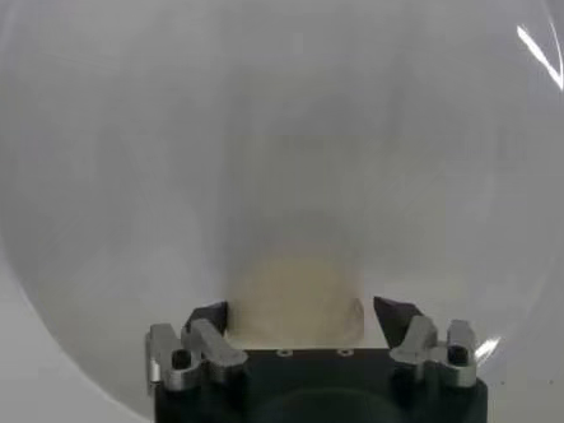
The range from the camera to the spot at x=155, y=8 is 20.3 centimetres.
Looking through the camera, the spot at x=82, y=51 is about 19.3 centimetres away.
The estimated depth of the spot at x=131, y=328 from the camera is 22.1 centimetres.
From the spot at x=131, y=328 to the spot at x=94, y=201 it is 6.9 centimetres.
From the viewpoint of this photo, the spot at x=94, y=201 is 20.5 centimetres away.
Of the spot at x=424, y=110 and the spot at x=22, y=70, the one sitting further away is the spot at x=424, y=110.
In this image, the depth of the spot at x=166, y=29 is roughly 20.7 centimetres.
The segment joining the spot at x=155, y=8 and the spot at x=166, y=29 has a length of 1.0 centimetres.
